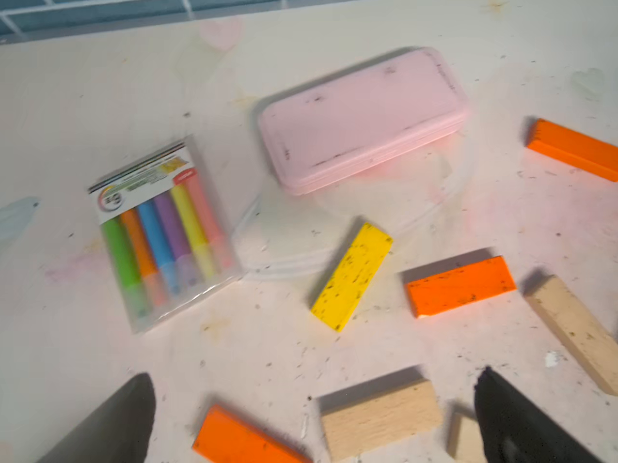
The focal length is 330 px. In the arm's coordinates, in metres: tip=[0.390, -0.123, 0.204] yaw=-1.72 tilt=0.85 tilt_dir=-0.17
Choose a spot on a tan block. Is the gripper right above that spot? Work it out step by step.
Tan block: pixel (379, 417)
Going straight down, the gripper lands at: (308, 348)
Error right in the picture ~ 0.053 m
Error up in the picture ~ -0.045 m
Picture right, in the arm's axes = (cos(yaw), sin(yaw)) = (cos(-1.72), sin(-1.72)) = (-0.149, -0.989)
Picture up, in the arm's axes = (-sin(yaw), cos(yaw)) = (0.989, -0.149)
Move = error right * picture right + error up * picture up = 0.053 * (-0.149, -0.989) + (-0.045) * (0.989, -0.149) = (-0.052, -0.046) m
Goal = tip + move = (0.390, -0.123) + (-0.052, -0.046) = (0.338, -0.169) m
Distance to move = sqrt((-0.052)**2 + (-0.046)**2) = 0.069 m
Lined up (within 0.02 m)? 0.069 >= 0.02, so no
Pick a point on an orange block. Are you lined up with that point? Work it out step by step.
Orange block: pixel (242, 440)
Going straight down, the gripper lands at: (308, 348)
Error right in the picture ~ -0.049 m
Error up in the picture ~ -0.058 m
Picture right, in the arm's axes = (cos(yaw), sin(yaw)) = (cos(-1.72), sin(-1.72)) = (-0.149, -0.989)
Picture up, in the arm's axes = (-sin(yaw), cos(yaw)) = (0.989, -0.149)
Move = error right * picture right + error up * picture up = -0.049 * (-0.149, -0.989) + (-0.058) * (0.989, -0.149) = (-0.050, 0.057) m
Goal = tip + move = (0.390, -0.123) + (-0.050, 0.057) = (0.340, -0.066) m
Distance to move = sqrt((-0.050)**2 + 0.057**2) = 0.076 m
Lined up (within 0.02 m)? 0.076 >= 0.02, so no
